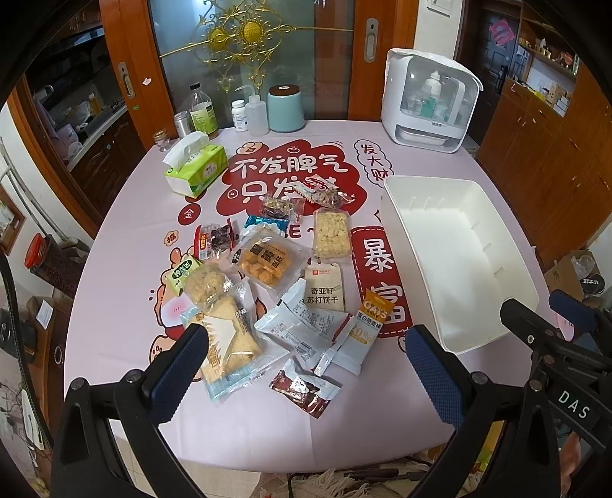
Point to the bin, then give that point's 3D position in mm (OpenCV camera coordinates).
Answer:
(459, 261), at (302, 3, 388)

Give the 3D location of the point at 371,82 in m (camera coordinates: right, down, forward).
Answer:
(0.213, -0.566, 0.572)

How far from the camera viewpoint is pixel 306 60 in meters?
0.535

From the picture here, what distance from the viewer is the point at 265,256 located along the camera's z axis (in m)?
0.351

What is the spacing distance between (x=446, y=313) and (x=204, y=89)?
0.890m

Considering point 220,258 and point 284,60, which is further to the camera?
point 284,60

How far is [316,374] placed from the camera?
0.296m

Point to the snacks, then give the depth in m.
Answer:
(275,283), 0.338 m

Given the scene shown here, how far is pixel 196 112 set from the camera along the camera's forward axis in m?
0.536

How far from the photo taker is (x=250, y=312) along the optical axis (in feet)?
1.113

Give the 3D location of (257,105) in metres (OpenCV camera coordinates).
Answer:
(-0.131, -0.429, 0.546)

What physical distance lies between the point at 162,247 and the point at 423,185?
0.533 m

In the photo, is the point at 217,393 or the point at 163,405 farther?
the point at 217,393

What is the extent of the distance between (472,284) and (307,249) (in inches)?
12.62

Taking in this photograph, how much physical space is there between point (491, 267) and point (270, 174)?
53.3 centimetres

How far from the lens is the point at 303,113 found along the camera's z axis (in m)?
0.608

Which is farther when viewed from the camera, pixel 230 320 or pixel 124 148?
pixel 124 148

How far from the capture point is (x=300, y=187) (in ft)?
1.548

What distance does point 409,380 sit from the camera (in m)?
0.287
